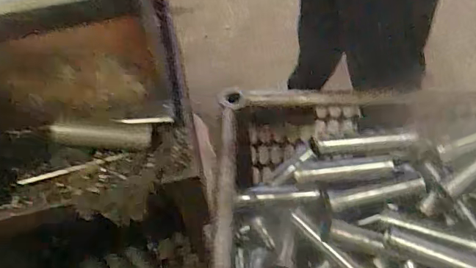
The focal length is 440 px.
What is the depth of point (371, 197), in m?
0.856
